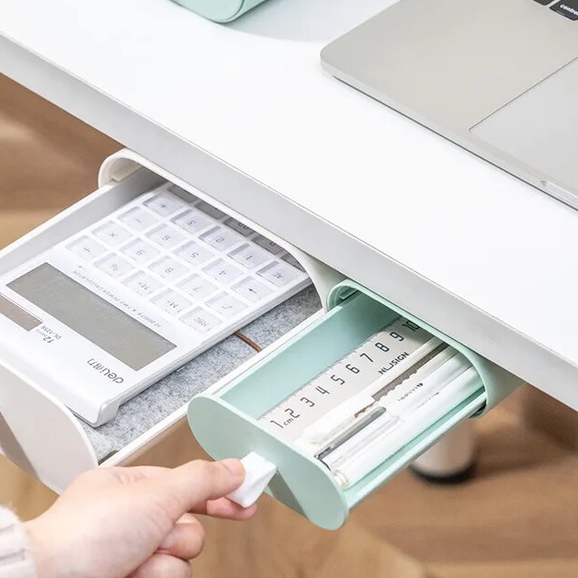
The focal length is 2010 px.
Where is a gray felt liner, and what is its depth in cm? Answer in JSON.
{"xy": [198, 376], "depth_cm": 100.5}
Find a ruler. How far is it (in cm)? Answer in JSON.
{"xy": [346, 378], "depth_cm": 97.9}
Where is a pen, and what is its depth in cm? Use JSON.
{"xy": [402, 428], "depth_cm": 93.8}
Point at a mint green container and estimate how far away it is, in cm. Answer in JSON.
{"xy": [300, 366], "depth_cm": 98.0}
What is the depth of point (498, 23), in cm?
106.2
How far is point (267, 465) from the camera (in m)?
0.93
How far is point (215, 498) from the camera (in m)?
0.94
